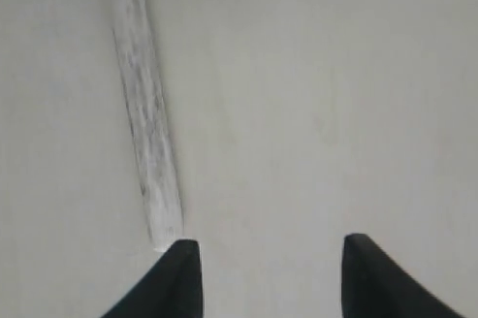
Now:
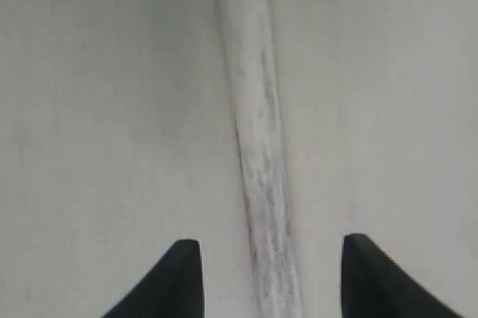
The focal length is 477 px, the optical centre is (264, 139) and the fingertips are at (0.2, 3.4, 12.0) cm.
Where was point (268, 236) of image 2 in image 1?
[139, 107]
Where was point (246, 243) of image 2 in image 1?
[126, 114]
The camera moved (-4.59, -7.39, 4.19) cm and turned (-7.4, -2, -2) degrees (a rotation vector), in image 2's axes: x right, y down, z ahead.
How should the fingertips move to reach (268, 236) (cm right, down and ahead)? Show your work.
Same point in image 1: (139, 107)
Lens distortion: small
With the camera's turn undone = (139, 107) rotated by (7.4, 2, 2) degrees = (157, 41)
Parallax in y = 41 - 236 = -195 px
Pixels from centre = 41 - 139 = -98 px
Depth = (focal length * move down - pixels from centre * move ahead) / parallax = (477 * (-7.39) - (-98) * 4.19) / (-195) = (-3525.03 - (-410.62)) / (-195) = -3114.41 / (-195) = 16.0 cm
Right of the camera = (x - centre x) * depth / focal length = (268 - 264) * 16.0 / 477 = 0.1 cm
Down from the camera = (y - centre y) * depth / focal length = (236 - 139) * 16.0 / 477 = 3.3 cm
Offset = (right, down, depth) - fingertips = (0.1, 3.3, 16.0) - (0.2, 3.4, 12.0) = (-0.1, -0.1, 4.0) cm
Between the fingers? no
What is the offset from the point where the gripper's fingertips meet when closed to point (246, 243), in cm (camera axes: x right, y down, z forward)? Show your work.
Same point in image 1: (126, 114)
Lens distortion: small
With the camera's turn undone = (126, 114) rotated by (7.4, 2, 2) degrees = (144, 47)
Parallax in y = 47 - 243 = -196 px
Pixels from centre = 47 - 139 = -92 px
Depth = (focal length * move down - pixels from centre * move ahead) / parallax = (477 * (-7.39) - (-92) * 4.19) / (-196) = (-3525.03 - (-385.48)) / (-196) = -3139.55 / (-196) = 16.0 cm
Right of the camera = (x - centre x) * depth / focal length = (246 - 264) * 16.0 / 477 = -0.6 cm
Down from the camera = (y - centre y) * depth / focal length = (243 - 139) * 16.0 / 477 = 3.5 cm
Offset = (right, down, depth) - fingertips = (-0.6, 3.5, 16.0) - (0.2, 3.4, 12.0) = (-0.8, 0.1, 4.0) cm
Between the fingers? no
